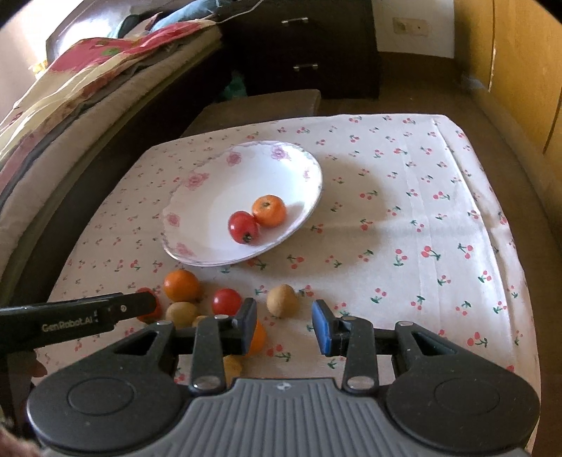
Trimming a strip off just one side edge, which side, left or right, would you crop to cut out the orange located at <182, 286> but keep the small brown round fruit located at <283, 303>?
left

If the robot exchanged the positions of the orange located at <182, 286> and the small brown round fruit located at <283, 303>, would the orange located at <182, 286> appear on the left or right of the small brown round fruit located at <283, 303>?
right

